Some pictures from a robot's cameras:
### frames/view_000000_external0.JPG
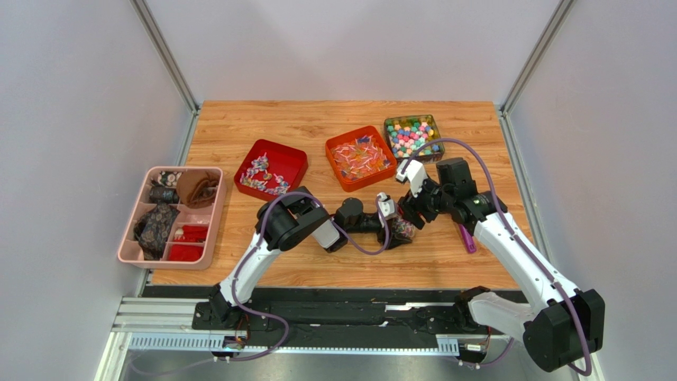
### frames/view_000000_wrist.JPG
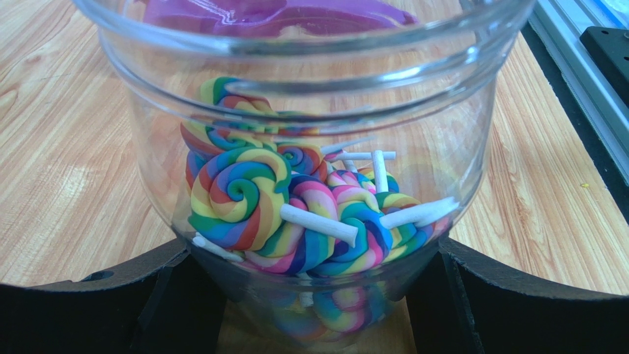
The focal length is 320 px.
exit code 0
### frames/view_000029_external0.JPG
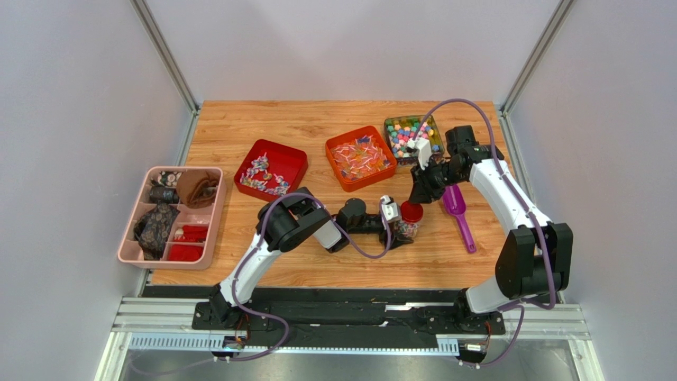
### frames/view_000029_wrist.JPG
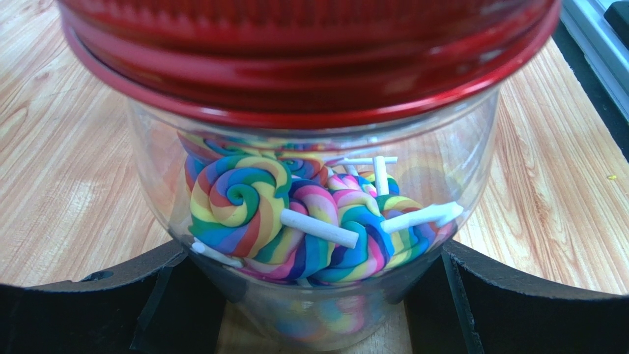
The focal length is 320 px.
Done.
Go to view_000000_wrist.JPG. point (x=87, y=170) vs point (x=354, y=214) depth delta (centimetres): 9.2
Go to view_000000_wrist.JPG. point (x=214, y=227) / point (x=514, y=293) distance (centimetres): 6.4
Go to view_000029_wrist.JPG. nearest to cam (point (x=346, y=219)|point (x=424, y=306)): point (x=346, y=219)
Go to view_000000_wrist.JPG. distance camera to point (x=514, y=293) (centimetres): 6.1
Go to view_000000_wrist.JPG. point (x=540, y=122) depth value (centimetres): 21.6
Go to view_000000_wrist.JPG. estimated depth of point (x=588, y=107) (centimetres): 25.6
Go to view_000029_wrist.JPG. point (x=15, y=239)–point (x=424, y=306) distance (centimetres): 18.4
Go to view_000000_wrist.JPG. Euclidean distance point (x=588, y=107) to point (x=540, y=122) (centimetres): 8.0
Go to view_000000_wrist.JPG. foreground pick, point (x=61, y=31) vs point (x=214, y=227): point (x=214, y=227)
